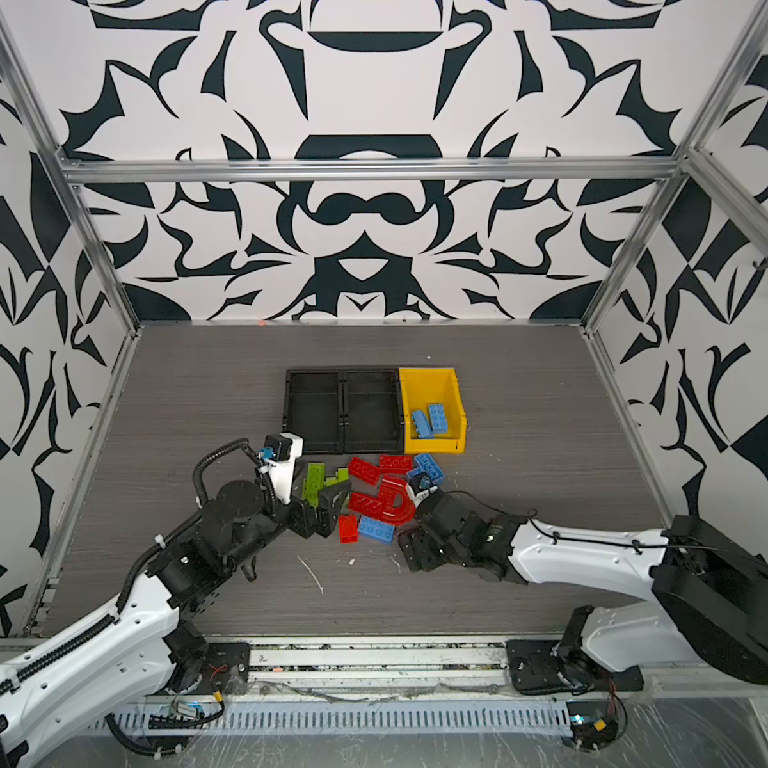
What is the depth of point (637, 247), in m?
1.085
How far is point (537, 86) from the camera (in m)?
0.855
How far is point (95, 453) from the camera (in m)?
1.050
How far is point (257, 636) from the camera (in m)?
0.790
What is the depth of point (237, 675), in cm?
74.2
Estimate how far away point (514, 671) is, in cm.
75.0
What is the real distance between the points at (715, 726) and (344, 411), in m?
0.749
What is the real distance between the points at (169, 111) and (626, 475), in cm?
113.0
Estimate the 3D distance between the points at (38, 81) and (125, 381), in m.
0.630
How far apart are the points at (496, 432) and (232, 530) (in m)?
0.651
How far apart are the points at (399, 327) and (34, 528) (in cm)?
89.8
